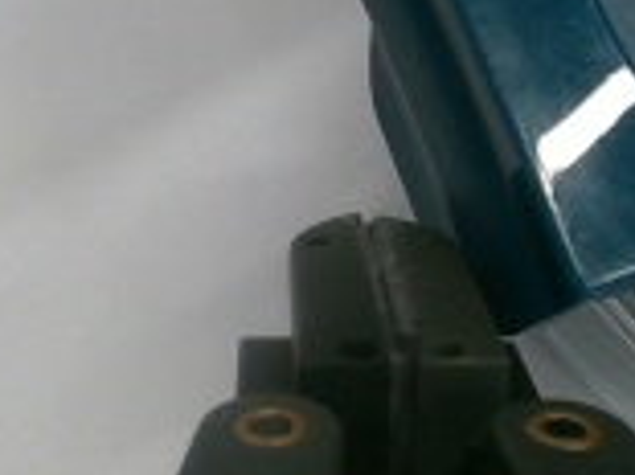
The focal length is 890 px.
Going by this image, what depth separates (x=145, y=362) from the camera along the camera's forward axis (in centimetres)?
13.5

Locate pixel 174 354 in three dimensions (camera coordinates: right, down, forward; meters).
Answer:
(-0.022, 0.018, 0.136)

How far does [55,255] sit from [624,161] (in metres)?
0.090

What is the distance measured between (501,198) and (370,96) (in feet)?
0.216

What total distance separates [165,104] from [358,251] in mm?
56

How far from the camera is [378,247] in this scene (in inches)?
4.36

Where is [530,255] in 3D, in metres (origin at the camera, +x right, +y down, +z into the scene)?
(0.021, 0.002, 0.089)

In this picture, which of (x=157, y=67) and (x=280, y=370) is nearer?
(x=280, y=370)

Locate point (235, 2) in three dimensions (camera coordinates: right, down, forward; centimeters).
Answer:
(-1.4, -4.0, 15.8)

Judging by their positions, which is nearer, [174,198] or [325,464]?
[325,464]

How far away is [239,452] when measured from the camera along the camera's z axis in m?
0.074

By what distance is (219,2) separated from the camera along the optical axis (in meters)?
0.157

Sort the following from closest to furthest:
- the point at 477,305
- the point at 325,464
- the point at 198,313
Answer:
the point at 325,464 → the point at 477,305 → the point at 198,313

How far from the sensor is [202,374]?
135mm

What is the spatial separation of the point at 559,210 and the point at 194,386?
6.9 centimetres

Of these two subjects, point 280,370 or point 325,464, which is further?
point 280,370

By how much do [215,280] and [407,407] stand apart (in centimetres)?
6.2

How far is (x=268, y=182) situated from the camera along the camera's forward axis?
0.481 feet

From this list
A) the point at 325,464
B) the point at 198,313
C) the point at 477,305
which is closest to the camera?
the point at 325,464

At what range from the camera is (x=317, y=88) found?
0.153m

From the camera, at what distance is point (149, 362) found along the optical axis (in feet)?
0.445

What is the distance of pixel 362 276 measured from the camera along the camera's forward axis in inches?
4.01

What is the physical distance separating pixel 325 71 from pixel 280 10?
0.046 feet
